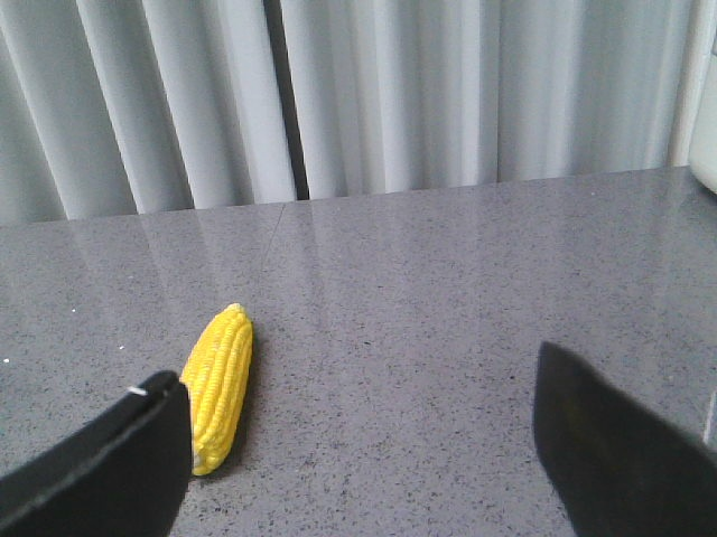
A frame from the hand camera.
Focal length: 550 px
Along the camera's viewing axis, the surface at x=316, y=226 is 73cm out.
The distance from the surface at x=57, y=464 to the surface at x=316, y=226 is 65cm.
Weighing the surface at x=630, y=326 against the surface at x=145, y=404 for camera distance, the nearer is the surface at x=145, y=404.
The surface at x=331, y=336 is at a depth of 50cm.
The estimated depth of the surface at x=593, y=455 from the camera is 9cm.
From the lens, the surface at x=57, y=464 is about 8cm away.
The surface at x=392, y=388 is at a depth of 43cm.
